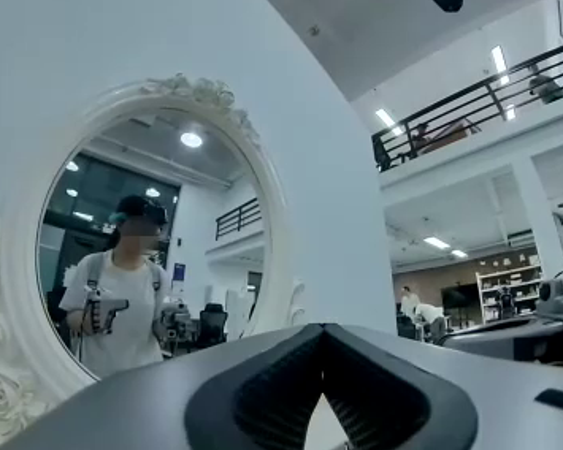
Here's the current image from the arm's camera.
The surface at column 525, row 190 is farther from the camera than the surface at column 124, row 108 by 1.35 m.
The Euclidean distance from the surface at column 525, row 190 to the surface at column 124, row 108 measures 3.17 m.
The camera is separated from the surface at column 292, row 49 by 0.92 m.
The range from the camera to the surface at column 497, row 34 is 2.27 m.
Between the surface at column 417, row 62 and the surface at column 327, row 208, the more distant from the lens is the surface at column 417, row 62.
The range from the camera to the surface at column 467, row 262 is 5.34 m.
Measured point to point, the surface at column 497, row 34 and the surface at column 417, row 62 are 1.52 m apart.
